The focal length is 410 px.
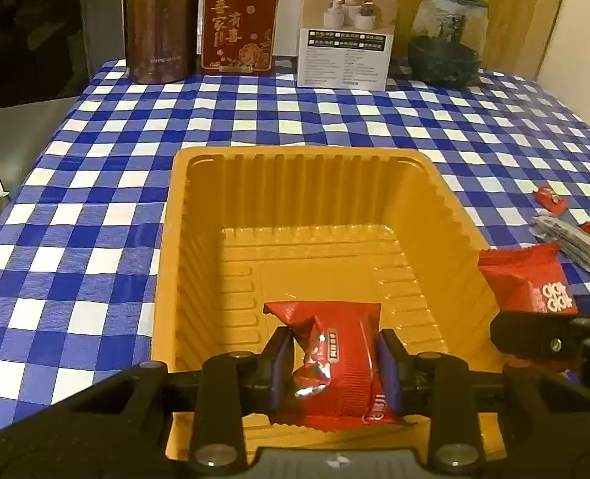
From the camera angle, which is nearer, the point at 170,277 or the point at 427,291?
the point at 170,277

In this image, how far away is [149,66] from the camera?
53.4 cm

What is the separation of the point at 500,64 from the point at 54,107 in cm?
93.2

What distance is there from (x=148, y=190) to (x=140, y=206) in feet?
0.079

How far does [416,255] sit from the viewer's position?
1.067 ft

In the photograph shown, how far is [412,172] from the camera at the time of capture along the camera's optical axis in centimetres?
34.0

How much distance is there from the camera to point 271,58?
0.600m

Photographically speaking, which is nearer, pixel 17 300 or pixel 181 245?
pixel 181 245

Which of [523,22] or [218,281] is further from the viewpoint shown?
[523,22]

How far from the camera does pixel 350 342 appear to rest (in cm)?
13.6

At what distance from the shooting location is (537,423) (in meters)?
0.060

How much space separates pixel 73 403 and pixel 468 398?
0.082 metres

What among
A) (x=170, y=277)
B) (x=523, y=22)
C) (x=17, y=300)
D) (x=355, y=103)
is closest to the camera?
(x=170, y=277)

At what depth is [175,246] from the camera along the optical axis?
0.776 feet

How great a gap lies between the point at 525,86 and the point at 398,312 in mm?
662

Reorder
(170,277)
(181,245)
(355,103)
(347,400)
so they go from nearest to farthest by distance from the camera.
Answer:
(347,400)
(170,277)
(181,245)
(355,103)

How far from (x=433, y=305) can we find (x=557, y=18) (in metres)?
0.749

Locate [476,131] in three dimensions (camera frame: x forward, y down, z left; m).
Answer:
(0.522, -0.153, -0.252)

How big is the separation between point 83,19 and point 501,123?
0.756 metres

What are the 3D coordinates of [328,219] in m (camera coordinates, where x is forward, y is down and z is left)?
(0.355, -0.017, -0.029)

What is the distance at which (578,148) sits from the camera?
0.526 m

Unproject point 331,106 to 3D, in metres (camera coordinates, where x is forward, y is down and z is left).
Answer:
(0.532, -0.180, -0.047)

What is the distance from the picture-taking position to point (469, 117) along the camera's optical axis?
54.9 cm
